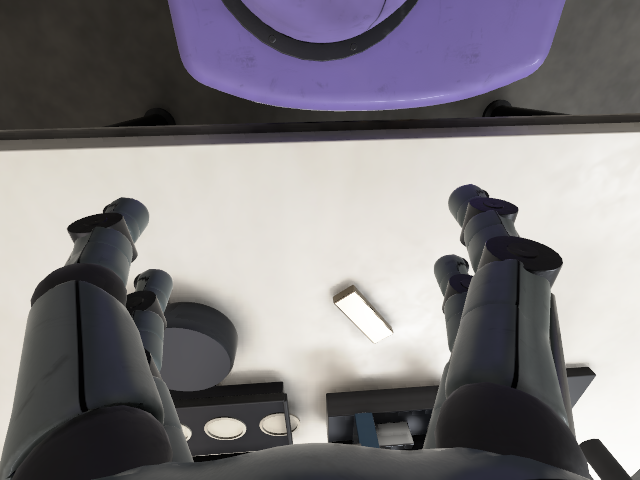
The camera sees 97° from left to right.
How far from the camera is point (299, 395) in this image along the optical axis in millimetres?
424

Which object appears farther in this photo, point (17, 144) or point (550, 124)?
point (550, 124)

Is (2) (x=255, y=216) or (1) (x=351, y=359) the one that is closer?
(2) (x=255, y=216)

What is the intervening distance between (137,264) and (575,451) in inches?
13.45

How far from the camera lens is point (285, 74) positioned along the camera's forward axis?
0.710 ft

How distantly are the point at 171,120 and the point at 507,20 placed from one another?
3.046 feet

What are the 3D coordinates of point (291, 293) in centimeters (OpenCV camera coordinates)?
(-3.3, 6.1, 32.8)

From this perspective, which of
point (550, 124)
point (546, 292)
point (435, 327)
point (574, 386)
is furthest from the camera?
point (574, 386)

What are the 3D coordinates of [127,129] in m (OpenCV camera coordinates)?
(-0.188, -0.108, 0.279)

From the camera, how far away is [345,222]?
0.943ft

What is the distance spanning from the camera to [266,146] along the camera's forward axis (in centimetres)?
24.7

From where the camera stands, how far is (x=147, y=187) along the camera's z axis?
0.845 feet

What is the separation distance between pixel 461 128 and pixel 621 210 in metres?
0.193

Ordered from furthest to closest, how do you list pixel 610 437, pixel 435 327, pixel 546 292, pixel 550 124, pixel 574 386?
1. pixel 610 437
2. pixel 574 386
3. pixel 435 327
4. pixel 550 124
5. pixel 546 292

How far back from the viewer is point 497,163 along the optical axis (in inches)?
10.51

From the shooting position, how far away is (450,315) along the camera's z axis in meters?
0.113

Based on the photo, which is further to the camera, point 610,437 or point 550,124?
point 610,437

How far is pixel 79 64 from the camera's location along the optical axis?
815 millimetres

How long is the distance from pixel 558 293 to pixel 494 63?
0.291 m

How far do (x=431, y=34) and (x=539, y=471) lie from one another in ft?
0.844

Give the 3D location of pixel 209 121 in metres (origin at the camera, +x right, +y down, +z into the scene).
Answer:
(-0.351, -0.377, 0.909)

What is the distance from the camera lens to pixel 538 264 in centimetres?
7.0

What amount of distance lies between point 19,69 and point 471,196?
1240 mm
